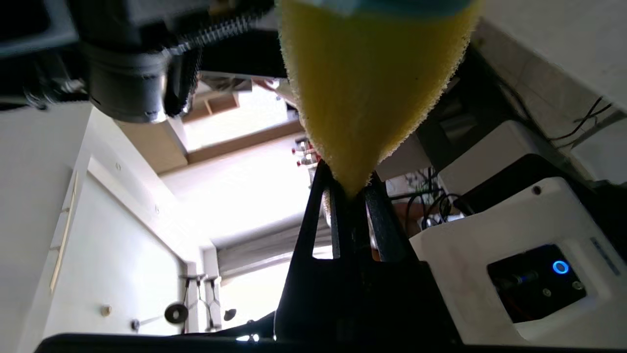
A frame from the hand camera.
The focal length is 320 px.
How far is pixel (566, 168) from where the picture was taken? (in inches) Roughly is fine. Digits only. 14
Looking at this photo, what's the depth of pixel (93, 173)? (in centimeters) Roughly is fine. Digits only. 264
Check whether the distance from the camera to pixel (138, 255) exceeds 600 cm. No.
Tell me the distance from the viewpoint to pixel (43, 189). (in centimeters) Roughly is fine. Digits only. 198
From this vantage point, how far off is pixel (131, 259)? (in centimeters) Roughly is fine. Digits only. 292
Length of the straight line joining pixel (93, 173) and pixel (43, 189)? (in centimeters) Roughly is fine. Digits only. 68
